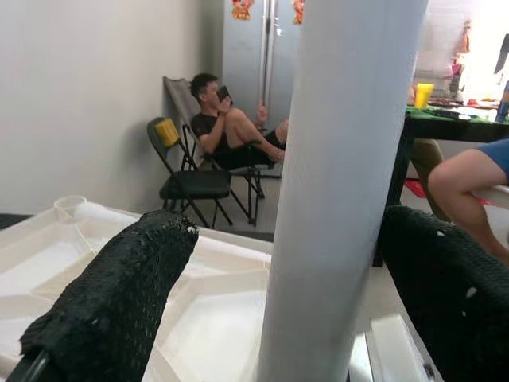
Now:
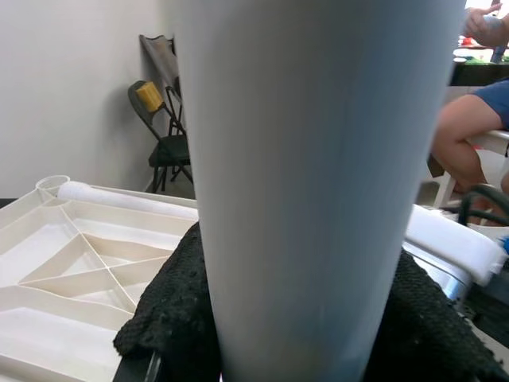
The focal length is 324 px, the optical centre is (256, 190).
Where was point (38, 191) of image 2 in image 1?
[55, 209]
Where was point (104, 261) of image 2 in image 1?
hidden
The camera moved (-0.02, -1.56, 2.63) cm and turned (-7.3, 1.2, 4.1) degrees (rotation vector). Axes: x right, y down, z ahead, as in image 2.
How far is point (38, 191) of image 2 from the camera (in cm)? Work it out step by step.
Match in image 1: (55, 209)
Lens distortion: small
Without the rotation = (55, 209) rotated by (7.3, -1.2, -4.1) degrees = (46, 182)
Shift in y = 182 - 191 = -9 px, too small to triangulate
Depth ≈ 55.3 cm
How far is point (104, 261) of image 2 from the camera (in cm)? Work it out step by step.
Match in image 1: hidden, so can't triangulate
Depth ≈ 44.6 cm
